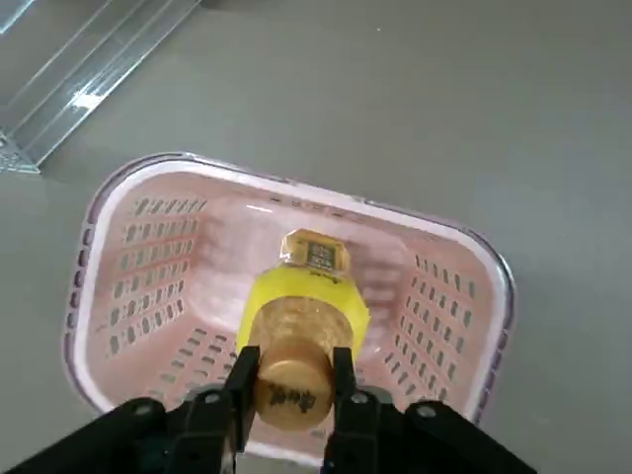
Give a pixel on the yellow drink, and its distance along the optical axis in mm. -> (x=300, y=315), 164 mm
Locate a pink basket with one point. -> (x=108, y=198)
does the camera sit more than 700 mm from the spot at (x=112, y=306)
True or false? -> false
